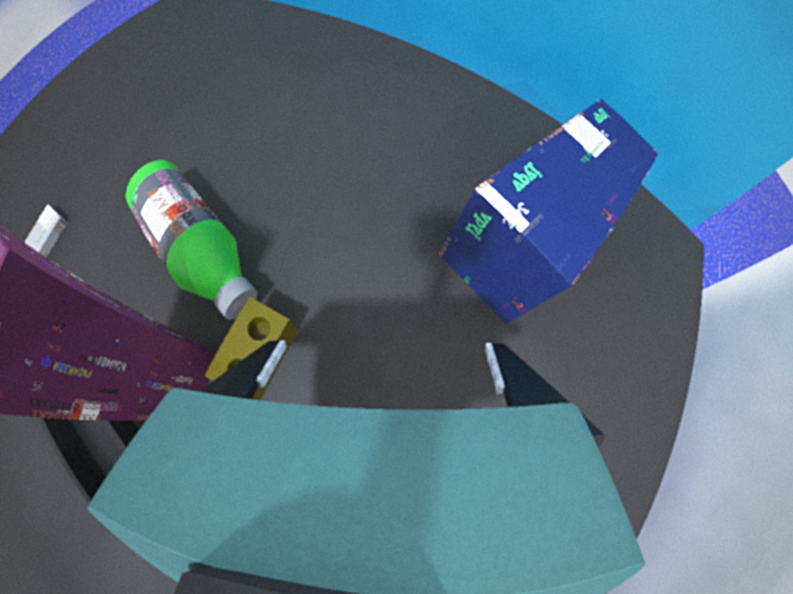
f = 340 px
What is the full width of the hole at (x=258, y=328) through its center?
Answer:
approximately 17 millimetres
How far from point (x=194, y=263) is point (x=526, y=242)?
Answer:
approximately 220 millimetres
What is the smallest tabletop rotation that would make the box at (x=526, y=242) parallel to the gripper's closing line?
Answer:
approximately 44°
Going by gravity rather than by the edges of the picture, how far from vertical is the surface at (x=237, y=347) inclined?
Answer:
approximately 90°
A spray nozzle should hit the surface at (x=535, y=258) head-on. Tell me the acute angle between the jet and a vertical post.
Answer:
approximately 89°
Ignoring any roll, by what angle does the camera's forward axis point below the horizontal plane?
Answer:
approximately 71°
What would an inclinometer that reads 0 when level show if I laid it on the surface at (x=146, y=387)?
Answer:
approximately 90°
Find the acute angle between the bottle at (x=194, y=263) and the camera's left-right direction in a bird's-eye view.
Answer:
approximately 42°
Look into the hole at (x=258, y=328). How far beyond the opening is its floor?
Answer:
approximately 14 millimetres
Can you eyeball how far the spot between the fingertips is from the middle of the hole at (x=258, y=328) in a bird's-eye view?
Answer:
approximately 80 millimetres
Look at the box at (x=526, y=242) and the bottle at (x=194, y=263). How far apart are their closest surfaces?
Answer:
approximately 150 millimetres
